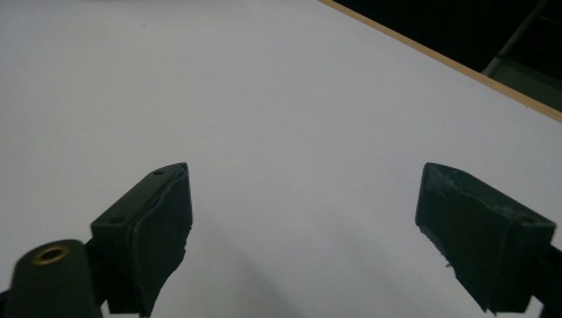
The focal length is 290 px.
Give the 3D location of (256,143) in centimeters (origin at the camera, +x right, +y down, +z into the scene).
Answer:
(-1.7, -1.1, 20.3)

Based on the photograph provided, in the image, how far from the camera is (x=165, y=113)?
207 millimetres

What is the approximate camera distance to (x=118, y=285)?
6.2cm

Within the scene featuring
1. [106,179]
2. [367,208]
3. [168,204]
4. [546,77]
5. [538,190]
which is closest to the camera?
[168,204]

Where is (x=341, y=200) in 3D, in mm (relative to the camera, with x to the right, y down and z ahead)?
(38, 26, 182)

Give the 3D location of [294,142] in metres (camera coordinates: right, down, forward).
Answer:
(0.011, -0.012, 0.212)

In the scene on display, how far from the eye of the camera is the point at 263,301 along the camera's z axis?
5.17 inches

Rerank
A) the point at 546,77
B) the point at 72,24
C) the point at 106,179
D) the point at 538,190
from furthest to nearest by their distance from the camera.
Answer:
the point at 546,77
the point at 72,24
the point at 538,190
the point at 106,179

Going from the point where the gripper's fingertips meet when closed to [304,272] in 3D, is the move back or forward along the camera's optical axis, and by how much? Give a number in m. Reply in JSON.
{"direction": "forward", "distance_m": 0.032}

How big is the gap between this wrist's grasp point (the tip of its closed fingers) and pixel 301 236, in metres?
0.059

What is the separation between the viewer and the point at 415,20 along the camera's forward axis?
1.437 meters

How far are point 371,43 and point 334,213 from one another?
0.294m

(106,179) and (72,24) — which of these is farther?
(72,24)

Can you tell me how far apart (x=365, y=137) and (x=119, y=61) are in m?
0.214

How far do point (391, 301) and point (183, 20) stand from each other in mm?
330

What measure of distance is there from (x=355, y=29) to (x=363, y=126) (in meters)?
0.229

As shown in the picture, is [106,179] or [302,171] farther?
[302,171]

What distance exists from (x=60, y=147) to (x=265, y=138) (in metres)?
0.126

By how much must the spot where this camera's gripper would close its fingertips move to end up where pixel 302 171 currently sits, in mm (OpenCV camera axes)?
(6, 2, 81)

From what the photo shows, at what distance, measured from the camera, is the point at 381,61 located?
34.4 centimetres

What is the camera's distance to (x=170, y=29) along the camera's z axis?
29.8 cm

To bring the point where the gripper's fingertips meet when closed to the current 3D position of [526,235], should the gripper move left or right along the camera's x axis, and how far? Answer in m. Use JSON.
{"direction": "right", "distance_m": 0.045}

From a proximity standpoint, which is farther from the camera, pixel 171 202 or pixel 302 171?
pixel 302 171

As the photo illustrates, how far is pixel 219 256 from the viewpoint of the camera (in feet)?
0.466

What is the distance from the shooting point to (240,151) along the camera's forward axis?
0.639 ft

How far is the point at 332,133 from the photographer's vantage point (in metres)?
0.228

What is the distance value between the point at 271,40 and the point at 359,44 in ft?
0.399
